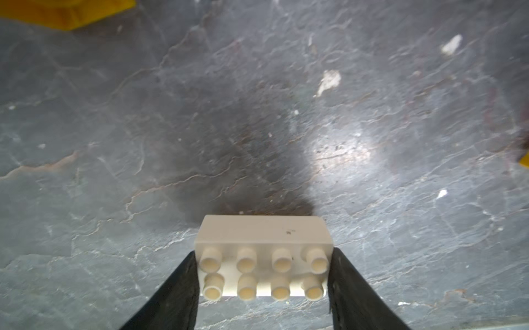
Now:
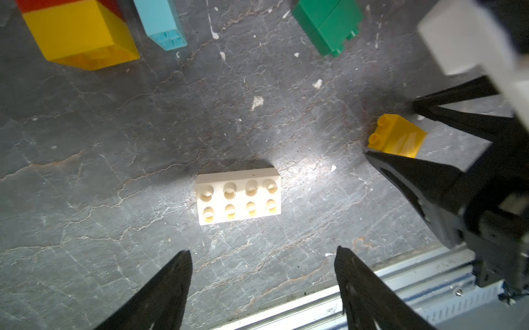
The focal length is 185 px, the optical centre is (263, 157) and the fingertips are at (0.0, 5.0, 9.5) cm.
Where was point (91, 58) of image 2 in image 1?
[52, 7]
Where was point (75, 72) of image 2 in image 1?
[47, 35]
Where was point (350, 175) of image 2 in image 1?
[469, 205]
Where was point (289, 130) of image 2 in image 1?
[378, 131]
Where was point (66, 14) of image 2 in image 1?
out of view
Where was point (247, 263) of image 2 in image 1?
[288, 299]
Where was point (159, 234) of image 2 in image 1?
[179, 257]
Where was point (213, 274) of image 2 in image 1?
[245, 306]
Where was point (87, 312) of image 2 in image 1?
[109, 321]
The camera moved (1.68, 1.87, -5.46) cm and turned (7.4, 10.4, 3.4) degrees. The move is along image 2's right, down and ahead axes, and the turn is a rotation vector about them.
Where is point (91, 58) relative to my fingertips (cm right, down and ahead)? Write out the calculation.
Same point in image 1: (52, 7)
Lens distortion: small
Corrected for the turn = (52, 7) rotated by (-7.4, -10.4, -3.4) degrees = (-26, 25)
Shift in x = -26 - 91 = -117 px
Pixels from centre = -26 - 263 = -289 px
Depth = (focal length × move right - pixels from centre × move ahead) / shift = (185 × 1.68 - (-289) × (-5.46)) / (-117) = (310.8 - 1577.94) / (-117) = -1267.14 / (-117) = 10.8 cm
Right of the camera ≈ -10.1 cm
Down from the camera ≈ -5.4 cm
From the fingertips = (right, down, depth) - fingertips = (-10.1, -5.4, 10.8) - (0.0, 5.0, 9.5) = (-10.1, -10.4, 1.3) cm
Between the fingers? no
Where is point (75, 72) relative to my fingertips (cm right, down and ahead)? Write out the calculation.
Same point in image 1: (47, 35)
Lens distortion: small
Corrected for the turn = (47, 35) rotated by (-7.4, -10.4, -3.4) degrees = (-38, 55)
Shift in x = -38 - 75 = -113 px
Pixels from centre = -38 - 263 = -301 px
Depth = (focal length × move right - pixels from centre × move ahead) / shift = (185 × 1.68 - (-301) × (-5.46)) / (-113) = (310.8 - 1643.46) / (-113) = -1332.66 / (-113) = 11.8 cm
Right of the camera ≈ -12.1 cm
Down from the camera ≈ -5.1 cm
From the fingertips = (right, down, depth) - fingertips = (-12.1, -5.1, 11.8) - (0.0, 5.0, 9.5) = (-12.1, -10.1, 2.3) cm
Between the fingers? no
